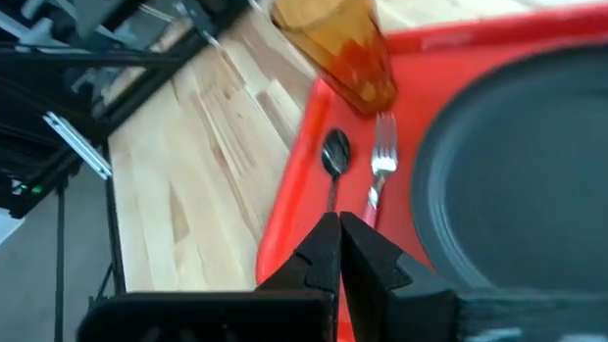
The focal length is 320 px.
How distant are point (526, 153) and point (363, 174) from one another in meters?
0.154

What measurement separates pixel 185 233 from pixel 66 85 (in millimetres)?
436

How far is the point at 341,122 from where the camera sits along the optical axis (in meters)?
0.398

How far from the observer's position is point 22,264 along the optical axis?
2417mm

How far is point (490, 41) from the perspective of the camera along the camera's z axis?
340 mm

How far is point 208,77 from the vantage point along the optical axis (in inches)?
23.38

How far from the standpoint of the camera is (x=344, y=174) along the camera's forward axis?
1.200 feet

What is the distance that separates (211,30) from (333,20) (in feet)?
1.477

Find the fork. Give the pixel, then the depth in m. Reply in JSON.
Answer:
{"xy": [381, 165], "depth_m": 0.340}

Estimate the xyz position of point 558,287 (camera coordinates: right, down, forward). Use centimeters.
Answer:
(19.0, 8.7, 23.1)

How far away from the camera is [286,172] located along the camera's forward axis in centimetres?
38.1

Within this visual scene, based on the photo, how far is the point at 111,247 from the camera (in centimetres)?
52.5

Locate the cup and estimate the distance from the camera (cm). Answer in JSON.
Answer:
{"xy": [340, 37], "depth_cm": 26.5}

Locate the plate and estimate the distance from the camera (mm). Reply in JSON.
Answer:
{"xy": [522, 179], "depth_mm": 270}

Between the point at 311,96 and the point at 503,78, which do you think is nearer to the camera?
the point at 503,78

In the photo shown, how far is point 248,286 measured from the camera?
1.214 ft

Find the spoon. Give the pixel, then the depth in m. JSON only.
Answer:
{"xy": [333, 154], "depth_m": 0.376}

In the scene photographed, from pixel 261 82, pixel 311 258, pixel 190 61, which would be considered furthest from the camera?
pixel 190 61

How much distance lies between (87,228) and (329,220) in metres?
2.575

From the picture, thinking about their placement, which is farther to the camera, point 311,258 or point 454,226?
point 454,226

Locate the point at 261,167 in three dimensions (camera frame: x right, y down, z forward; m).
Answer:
(-0.058, -0.005, 0.438)
